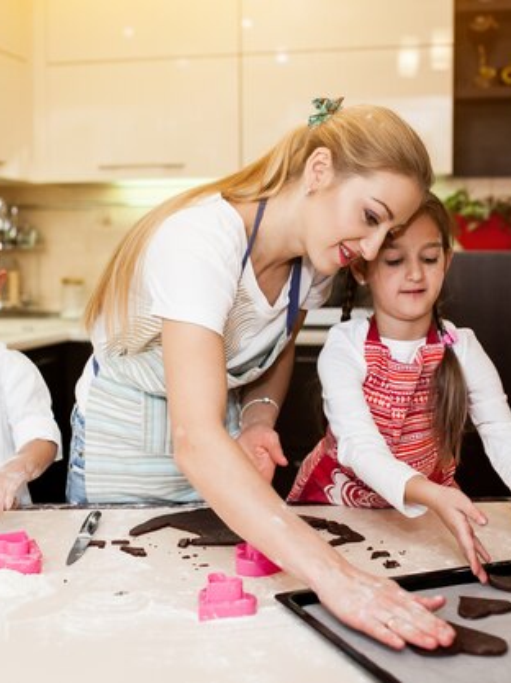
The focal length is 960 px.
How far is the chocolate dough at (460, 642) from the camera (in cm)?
88.4
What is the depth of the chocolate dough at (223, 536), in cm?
128.6
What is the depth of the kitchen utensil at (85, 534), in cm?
122.8
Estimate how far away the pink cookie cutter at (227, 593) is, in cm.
99.5
